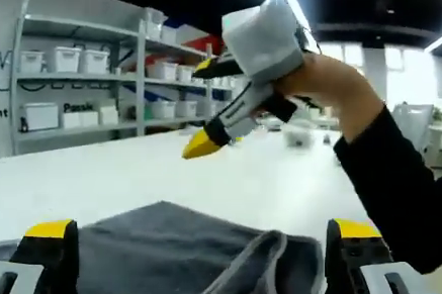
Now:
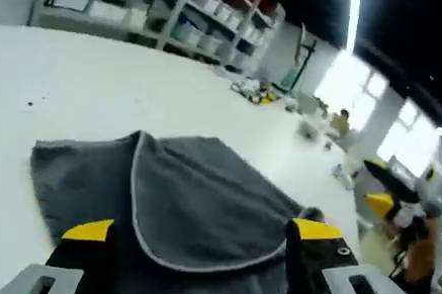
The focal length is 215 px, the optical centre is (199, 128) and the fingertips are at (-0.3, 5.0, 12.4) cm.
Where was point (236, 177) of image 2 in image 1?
[174, 233]
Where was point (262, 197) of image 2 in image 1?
[206, 242]
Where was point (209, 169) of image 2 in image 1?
[139, 234]
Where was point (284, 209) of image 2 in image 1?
[239, 243]
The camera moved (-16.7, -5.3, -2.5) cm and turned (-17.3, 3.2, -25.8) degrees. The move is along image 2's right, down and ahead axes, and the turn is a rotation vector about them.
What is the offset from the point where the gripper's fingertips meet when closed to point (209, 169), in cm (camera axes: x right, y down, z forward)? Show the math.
Same point in image 1: (139, 234)
Lens distortion: too large to triangulate
Depth by eye ≈ 34.2 cm
Right of the camera = (x − centre x) × depth / focal length = (209 − 199) × 34.2 / 215 = 1.6 cm
Down from the camera = (y − centre y) × depth / focal length = (169 − 128) × 34.2 / 215 = 6.5 cm
From the fingertips = (right, down, depth) − fingertips = (1.6, 6.5, 34.2) − (-0.3, 5.0, 12.4) = (1.9, 1.5, 21.8) cm
Between the fingers? no
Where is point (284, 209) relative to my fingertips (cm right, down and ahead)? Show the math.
Same point in image 1: (239, 243)
Lens distortion: too large to triangulate
Depth by eye ≈ 33.0 cm
Right of the camera ≈ 14.7 cm
Down from the camera ≈ 13.9 cm
From the fingertips = (right, down, depth) − fingertips = (14.7, 13.9, 33.0) − (-0.3, 5.0, 12.4) = (15.0, 8.9, 20.6) cm
Between the fingers? no
